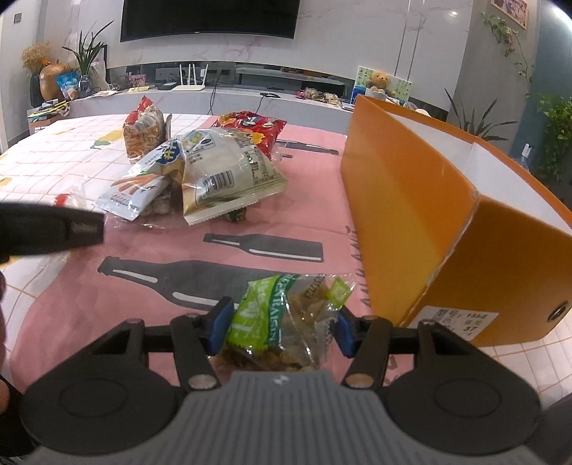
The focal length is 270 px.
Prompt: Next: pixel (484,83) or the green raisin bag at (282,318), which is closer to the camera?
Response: the green raisin bag at (282,318)

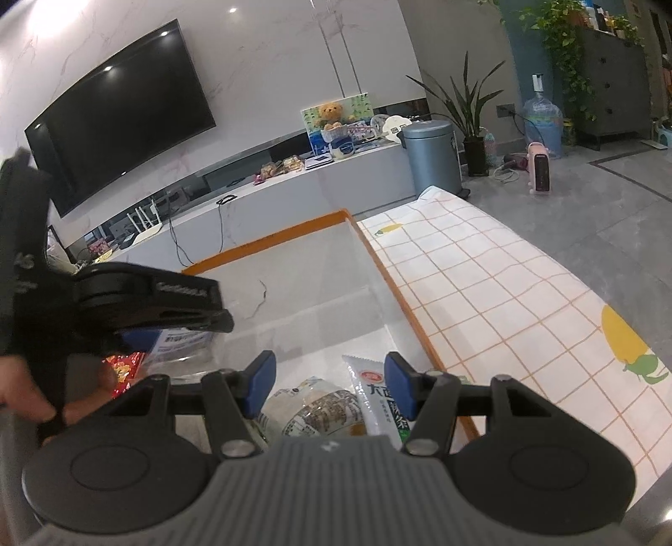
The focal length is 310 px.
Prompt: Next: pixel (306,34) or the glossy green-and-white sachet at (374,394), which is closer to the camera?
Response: the glossy green-and-white sachet at (374,394)

